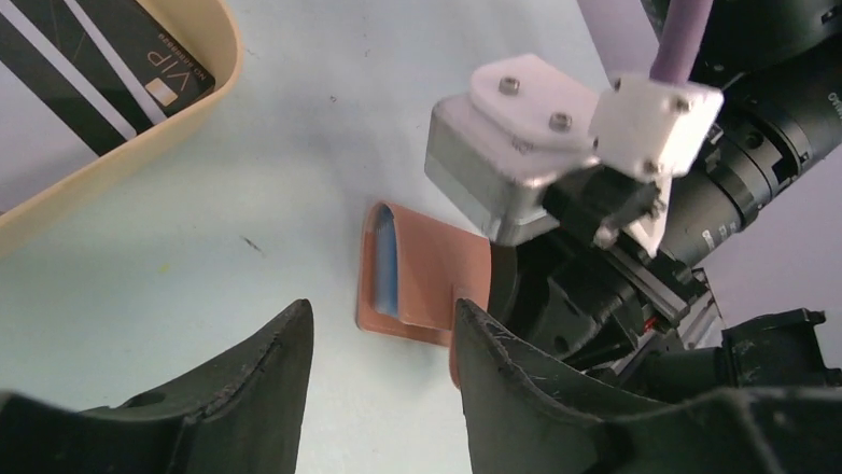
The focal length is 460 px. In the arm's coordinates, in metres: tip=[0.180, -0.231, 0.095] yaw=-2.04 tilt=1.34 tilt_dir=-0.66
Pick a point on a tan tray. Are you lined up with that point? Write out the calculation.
Tan tray: at (196, 17)
Going straight down, the gripper lands at: (258, 352)
Gap right in the picture: about -0.062 m
Gap up in the picture: about 0.137 m
Picture right, in the arm's axes = (cos(yaw), sin(yaw)) = (cos(-2.04), sin(-2.04)) = (-0.452, -0.892)
Picture up, in the arm's axes = (-sin(yaw), cos(yaw)) = (0.892, -0.452)
Move = gap right * picture right + gap up * picture up = -0.062 * (-0.452, -0.892) + 0.137 * (0.892, -0.452) = (0.150, -0.007) m
New position = tip + move = (0.180, -0.231) + (0.150, -0.007) = (0.330, -0.238) m
Distance to move = sqrt(0.150^2 + (-0.007)^2) = 0.150 m
Lined up (within 0.02 m)? 0.150 >= 0.02, so no
